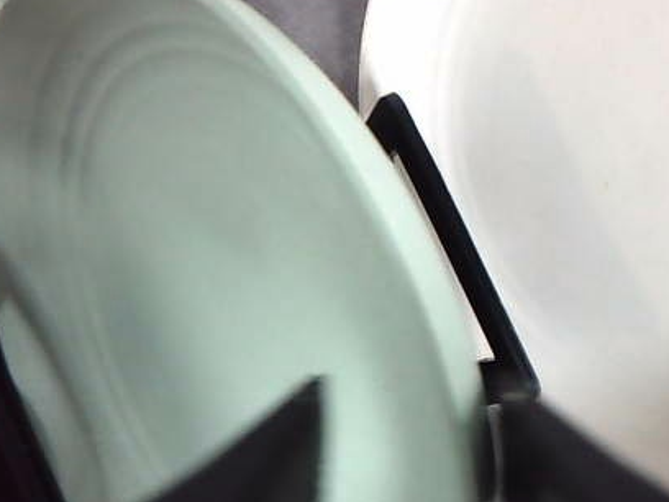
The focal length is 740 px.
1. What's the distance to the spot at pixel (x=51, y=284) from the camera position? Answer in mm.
256 mm
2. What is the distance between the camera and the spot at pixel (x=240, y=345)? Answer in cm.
21.3 cm
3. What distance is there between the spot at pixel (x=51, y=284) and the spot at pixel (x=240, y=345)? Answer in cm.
8.0 cm
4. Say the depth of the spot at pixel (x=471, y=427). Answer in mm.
124 mm
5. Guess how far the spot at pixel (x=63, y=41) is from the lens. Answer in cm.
20.3 cm
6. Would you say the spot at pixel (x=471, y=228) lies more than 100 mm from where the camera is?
Yes
